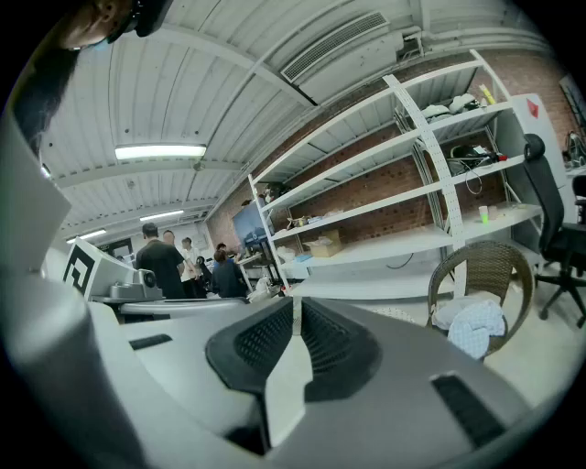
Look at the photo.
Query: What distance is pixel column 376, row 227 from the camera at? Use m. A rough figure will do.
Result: ~1.7 m.
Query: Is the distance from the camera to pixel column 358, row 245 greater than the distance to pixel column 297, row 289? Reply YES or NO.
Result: NO.
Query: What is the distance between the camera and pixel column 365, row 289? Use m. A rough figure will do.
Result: ~1.3 m.
